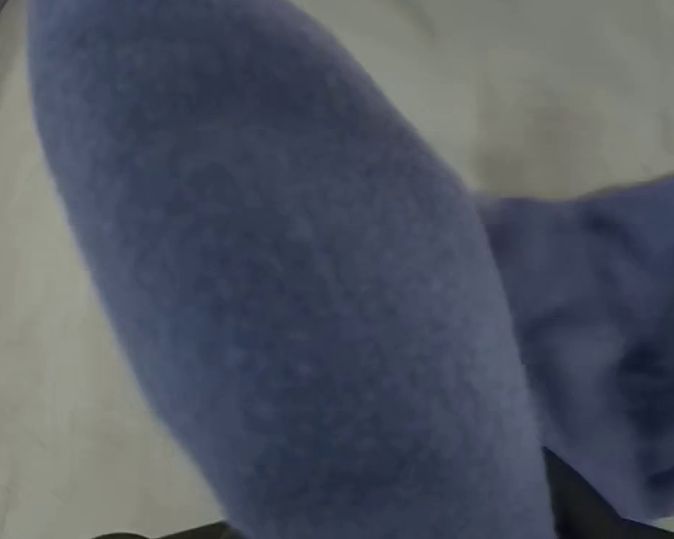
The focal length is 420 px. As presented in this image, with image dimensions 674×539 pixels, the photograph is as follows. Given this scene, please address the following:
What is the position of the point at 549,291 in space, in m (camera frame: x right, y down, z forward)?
(0.088, 0.011, 0.158)

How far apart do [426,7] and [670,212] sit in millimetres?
186

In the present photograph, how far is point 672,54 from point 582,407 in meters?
0.21

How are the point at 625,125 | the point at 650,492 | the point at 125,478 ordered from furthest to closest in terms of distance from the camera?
the point at 125,478 → the point at 625,125 → the point at 650,492

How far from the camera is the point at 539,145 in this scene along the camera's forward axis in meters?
0.18

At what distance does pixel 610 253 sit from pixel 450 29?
156 millimetres

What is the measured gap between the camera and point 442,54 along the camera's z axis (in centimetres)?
20.5

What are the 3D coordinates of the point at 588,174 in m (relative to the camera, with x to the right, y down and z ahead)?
(0.121, -0.045, 0.170)

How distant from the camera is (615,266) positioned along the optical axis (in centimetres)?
15.5

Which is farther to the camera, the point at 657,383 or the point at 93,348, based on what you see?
the point at 93,348

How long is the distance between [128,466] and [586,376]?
0.24 meters

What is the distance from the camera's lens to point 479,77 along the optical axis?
0.20m

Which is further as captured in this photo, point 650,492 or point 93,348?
point 93,348

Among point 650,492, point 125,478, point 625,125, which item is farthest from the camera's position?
point 125,478

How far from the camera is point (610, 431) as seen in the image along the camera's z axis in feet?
0.47

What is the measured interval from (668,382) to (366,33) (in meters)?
0.25

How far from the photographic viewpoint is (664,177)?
15.7cm

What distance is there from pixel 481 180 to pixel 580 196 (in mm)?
49

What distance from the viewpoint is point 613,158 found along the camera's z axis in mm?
168

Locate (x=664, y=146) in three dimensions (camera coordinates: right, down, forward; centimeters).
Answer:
(16.7, -6.2, 16.1)

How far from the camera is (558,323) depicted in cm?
15.5

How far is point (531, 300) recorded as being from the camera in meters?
0.16

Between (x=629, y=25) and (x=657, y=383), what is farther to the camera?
(x=629, y=25)
